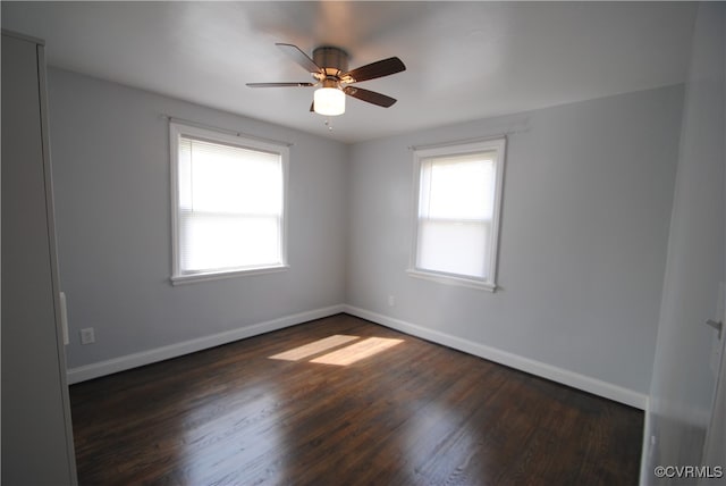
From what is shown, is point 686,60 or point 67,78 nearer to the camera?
point 686,60

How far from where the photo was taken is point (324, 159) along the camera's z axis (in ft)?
13.5

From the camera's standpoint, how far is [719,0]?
100 centimetres

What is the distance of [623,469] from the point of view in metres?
1.78

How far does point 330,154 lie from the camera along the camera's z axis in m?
4.16

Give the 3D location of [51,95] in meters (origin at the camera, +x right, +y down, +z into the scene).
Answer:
(-2.28, -1.08, 2.23)

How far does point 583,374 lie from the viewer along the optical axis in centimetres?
264

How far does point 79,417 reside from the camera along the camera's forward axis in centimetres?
207

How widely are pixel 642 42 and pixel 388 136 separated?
8.34 ft

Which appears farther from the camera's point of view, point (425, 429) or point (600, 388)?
point (600, 388)

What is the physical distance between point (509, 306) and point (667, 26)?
2.27 metres

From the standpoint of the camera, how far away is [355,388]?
2.54 metres

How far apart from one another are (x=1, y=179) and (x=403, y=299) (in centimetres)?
347

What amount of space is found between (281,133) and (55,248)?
282cm

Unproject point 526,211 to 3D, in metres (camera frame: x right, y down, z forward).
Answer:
(1.55, -0.30, 2.88)

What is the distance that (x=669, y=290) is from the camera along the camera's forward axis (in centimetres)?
172

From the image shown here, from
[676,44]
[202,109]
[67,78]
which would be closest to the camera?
[676,44]

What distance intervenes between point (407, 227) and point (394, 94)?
1.66 metres

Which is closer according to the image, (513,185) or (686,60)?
(686,60)

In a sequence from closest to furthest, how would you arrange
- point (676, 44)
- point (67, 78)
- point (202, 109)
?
point (676, 44), point (67, 78), point (202, 109)

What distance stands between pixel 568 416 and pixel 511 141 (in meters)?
2.38

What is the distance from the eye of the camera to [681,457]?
0.87 metres

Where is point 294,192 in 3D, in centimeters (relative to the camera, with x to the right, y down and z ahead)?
(-86, -63, 382)
